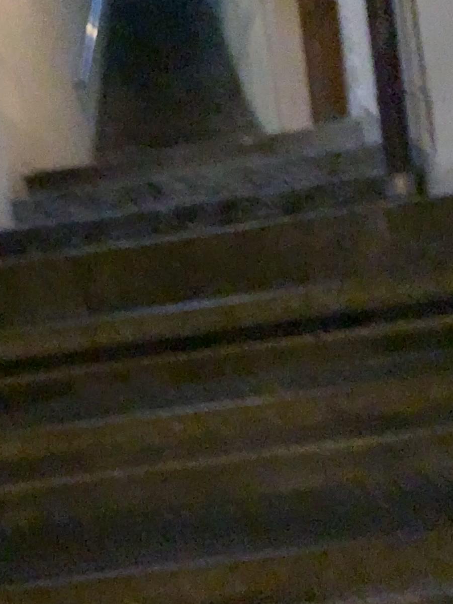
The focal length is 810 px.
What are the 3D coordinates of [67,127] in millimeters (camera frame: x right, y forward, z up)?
(-942, 4761, 1034)

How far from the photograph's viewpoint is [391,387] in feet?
4.98

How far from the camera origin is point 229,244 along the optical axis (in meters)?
2.03

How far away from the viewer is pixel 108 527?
1.39 m

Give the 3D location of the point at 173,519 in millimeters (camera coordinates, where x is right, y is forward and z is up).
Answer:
(-95, 1419, -388)

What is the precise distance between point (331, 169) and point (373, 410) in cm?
234

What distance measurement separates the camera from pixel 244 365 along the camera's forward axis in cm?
180

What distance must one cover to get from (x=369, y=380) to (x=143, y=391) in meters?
0.51

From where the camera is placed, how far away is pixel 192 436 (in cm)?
145

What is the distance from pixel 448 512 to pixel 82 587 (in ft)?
2.38

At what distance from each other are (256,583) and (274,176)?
2710mm

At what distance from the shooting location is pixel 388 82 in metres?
3.64

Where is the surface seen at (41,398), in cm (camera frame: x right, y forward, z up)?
(-44, 187, -23)

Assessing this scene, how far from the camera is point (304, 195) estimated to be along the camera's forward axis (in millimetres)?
3412

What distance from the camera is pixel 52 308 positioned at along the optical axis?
6.52ft

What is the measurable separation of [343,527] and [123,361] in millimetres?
638

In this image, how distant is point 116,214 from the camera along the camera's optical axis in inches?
142
